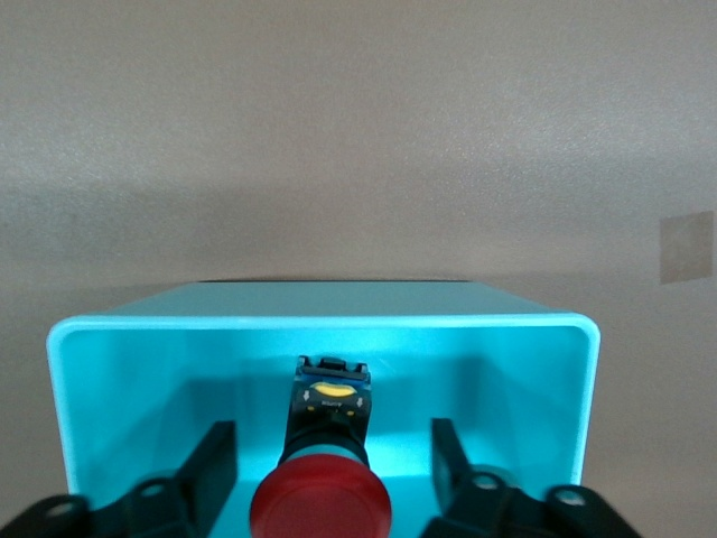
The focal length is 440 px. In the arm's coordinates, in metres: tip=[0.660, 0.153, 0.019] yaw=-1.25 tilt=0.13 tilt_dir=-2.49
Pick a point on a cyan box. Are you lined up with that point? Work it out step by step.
Cyan box: pixel (325, 323)
Where the gripper would land: (335, 403)
Gap right in the picture ≈ 0.000 m
Gap up in the picture ≈ 0.060 m
Picture right, in the arm's axes = (cos(yaw), sin(yaw)) = (cos(-1.25), sin(-1.25)) = (0.315, -0.949)
Picture up, in the arm's axes = (-sin(yaw), cos(yaw)) = (0.949, 0.315)
Move = gap right * picture right + gap up * picture up = 0.000 * (0.315, -0.949) + 0.060 * (0.949, 0.315) = (0.057, 0.019) m
Goal = tip + move = (0.660, 0.153) + (0.057, 0.019) = (0.717, 0.172) m
Length of the move = sqrt(0.057^2 + 0.019^2) = 0.060 m
Lined up (within 0.02 m)? 0.060 >= 0.02, so no
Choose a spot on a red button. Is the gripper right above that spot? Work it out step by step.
Red button: pixel (323, 511)
Where the gripper would land: (335, 403)
Gap right in the picture ≈ -0.002 m
Gap up in the picture ≈ 0.014 m (measured in the arm's xy plane; from this camera angle, the point appears below the landing spot)
Picture right, in the arm's axes = (cos(yaw), sin(yaw)) = (cos(-1.25), sin(-1.25)) = (0.315, -0.949)
Picture up, in the arm's axes = (-sin(yaw), cos(yaw)) = (0.949, 0.315)
Move = gap right * picture right + gap up * picture up = -0.002 * (0.315, -0.949) + 0.014 * (0.949, 0.315) = (0.013, 0.006) m
Goal = tip + move = (0.660, 0.153) + (0.013, 0.006) = (0.673, 0.159) m
Length of the move = sqrt(0.013^2 + 0.006^2) = 0.014 m
Lined up (within 0.02 m)? 0.014 < 0.02, so yes
